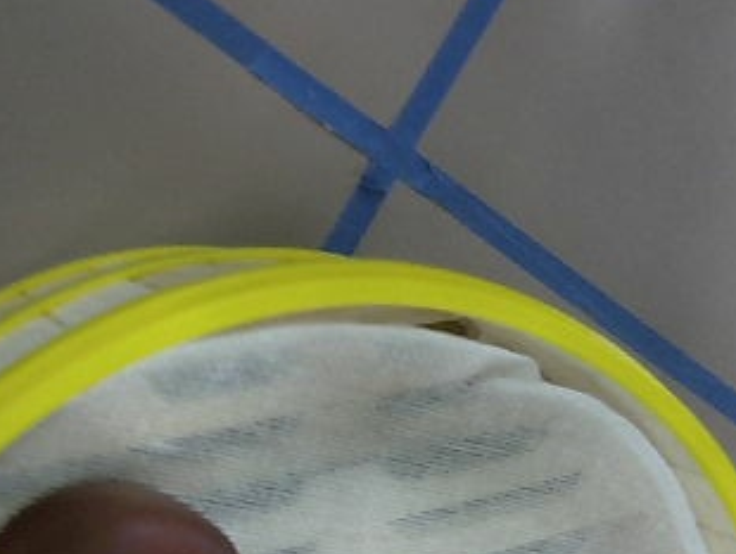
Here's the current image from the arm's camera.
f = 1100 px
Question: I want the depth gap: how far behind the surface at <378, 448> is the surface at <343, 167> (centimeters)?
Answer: Just about 9.0 cm.

